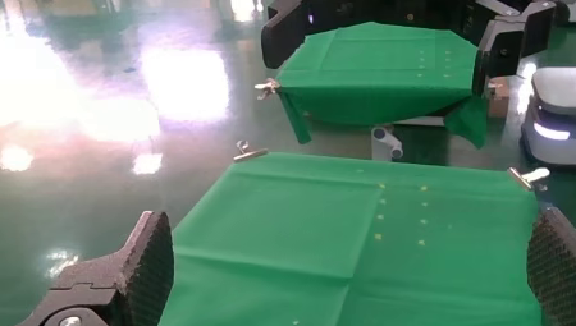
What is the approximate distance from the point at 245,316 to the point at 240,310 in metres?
0.01

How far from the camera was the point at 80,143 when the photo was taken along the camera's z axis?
302.8 centimetres

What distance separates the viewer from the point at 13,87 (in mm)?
3709

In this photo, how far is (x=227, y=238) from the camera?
0.96 m

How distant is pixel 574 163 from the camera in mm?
2455

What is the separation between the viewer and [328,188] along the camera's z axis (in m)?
1.09

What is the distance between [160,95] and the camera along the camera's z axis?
3.57 m

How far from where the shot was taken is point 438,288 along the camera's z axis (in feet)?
2.74

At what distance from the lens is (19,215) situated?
8.093 feet

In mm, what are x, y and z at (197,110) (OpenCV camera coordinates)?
(-531, -307, 3369)

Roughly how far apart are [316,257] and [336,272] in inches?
1.84

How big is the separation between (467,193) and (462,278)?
254mm

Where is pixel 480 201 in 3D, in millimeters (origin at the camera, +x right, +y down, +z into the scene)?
(365, 73, 1034)

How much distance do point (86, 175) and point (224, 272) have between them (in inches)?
80.71

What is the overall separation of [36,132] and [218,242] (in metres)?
2.56

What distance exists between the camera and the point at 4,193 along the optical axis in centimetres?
261.7

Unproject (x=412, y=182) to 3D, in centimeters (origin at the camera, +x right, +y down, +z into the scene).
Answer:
(25.1, 3.9, 110.7)
